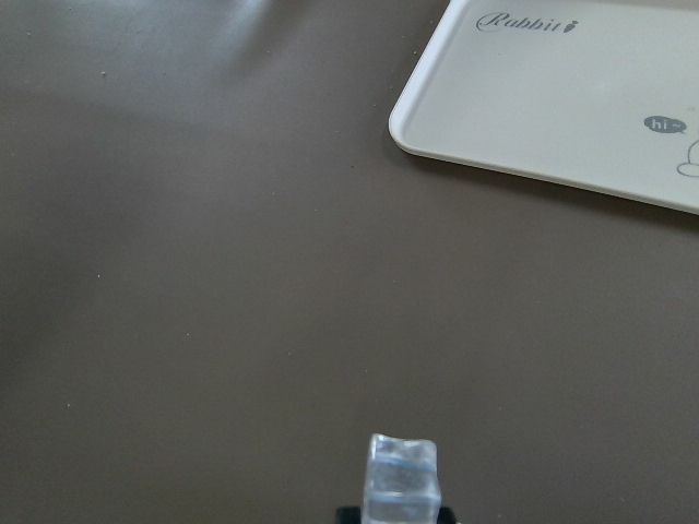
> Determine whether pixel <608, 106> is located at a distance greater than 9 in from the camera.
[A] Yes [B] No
A
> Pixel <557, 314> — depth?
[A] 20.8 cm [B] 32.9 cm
B
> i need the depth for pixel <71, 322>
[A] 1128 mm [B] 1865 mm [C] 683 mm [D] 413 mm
D
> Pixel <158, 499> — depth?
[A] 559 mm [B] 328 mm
B
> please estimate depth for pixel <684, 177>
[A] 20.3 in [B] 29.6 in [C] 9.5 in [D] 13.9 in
D
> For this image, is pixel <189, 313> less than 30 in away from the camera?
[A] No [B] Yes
B
